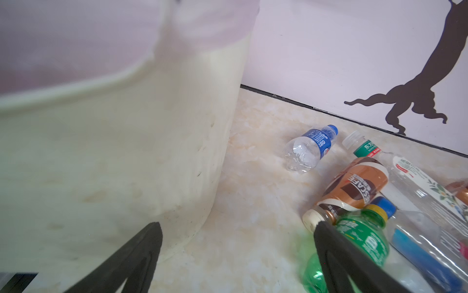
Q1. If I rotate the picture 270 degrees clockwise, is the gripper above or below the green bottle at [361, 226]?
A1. Below

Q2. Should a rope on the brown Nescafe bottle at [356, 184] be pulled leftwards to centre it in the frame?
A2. Yes

